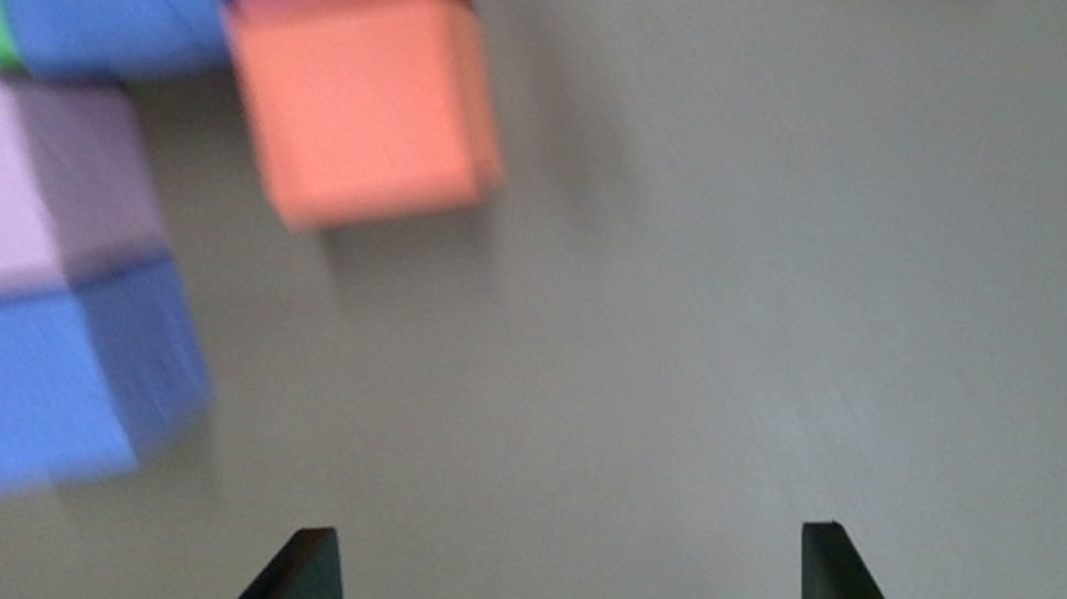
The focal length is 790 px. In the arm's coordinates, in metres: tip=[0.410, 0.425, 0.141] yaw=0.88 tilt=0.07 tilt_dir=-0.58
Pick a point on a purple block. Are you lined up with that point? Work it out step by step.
Purple block: pixel (63, 199)
Spot straight below the gripper: (589, 332)
Offset right in the image: about -0.165 m
Offset up in the image: about 0.060 m
Image right, in the arm's axes = (cos(yaw), sin(yaw)) = (cos(0.88), sin(0.88)) = (0.637, 0.771)
Image up, in the arm's axes = (-sin(yaw), cos(yaw)) = (-0.771, 0.637)
Move = offset right * image right + offset up * image up = -0.165 * (0.637, 0.771) + 0.060 * (-0.771, 0.637) = (-0.151, -0.089) m
Goal = tip + move = (0.410, 0.425) + (-0.151, -0.089) = (0.259, 0.336) m
Distance to move = sqrt((-0.151)^2 + (-0.089)^2) = 0.175 m
Lined up (within 0.02 m)? 0.175 >= 0.02, so no
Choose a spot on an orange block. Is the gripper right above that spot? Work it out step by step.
Orange block: pixel (365, 88)
Spot straight below the gripper: (589, 332)
Offset right in the image: about -0.061 m
Offset up in the image: about 0.092 m
Image right, in the arm's axes = (cos(yaw), sin(yaw)) = (cos(0.88), sin(0.88)) = (0.637, 0.771)
Image up, in the arm's axes = (-sin(yaw), cos(yaw)) = (-0.771, 0.637)
Move = offset right * image right + offset up * image up = -0.061 * (0.637, 0.771) + 0.092 * (-0.771, 0.637) = (-0.110, 0.012) m
Goal = tip + move = (0.410, 0.425) + (-0.110, 0.012) = (0.300, 0.437) m
Distance to move = sqrt((-0.110)^2 + 0.012^2) = 0.111 m
Lined up (within 0.02 m)? 0.111 >= 0.02, so no
